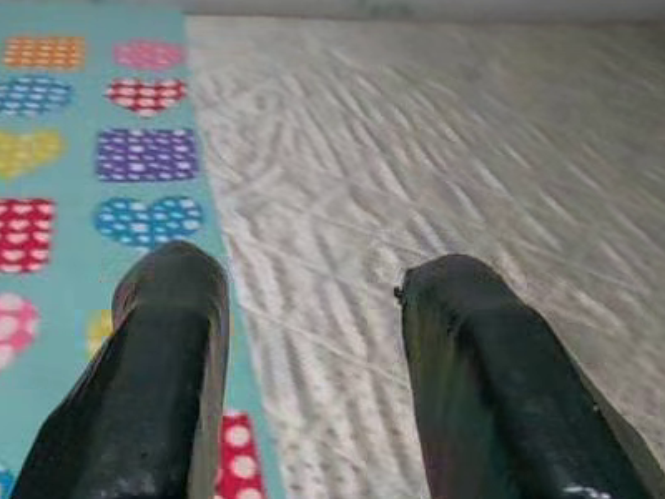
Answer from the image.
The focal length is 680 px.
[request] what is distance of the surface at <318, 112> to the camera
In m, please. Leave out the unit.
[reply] 1.054
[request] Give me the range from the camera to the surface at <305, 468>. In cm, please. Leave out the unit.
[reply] 54.0
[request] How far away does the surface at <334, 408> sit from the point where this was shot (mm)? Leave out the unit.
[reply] 594
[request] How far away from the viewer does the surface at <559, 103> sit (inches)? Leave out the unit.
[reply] 46.9
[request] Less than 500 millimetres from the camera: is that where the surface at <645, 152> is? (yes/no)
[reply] No.
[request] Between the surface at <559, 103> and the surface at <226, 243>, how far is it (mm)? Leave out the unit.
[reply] 706
